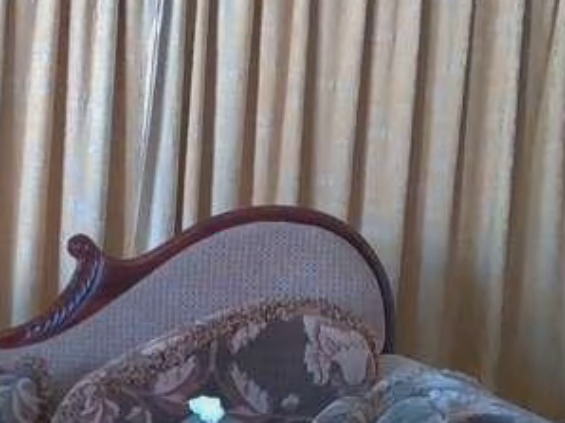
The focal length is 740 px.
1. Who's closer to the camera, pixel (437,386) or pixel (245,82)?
I'd say pixel (437,386).
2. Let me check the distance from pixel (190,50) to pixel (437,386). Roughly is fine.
About 1.4 meters.
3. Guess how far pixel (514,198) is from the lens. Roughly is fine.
2.6 meters, roughly.
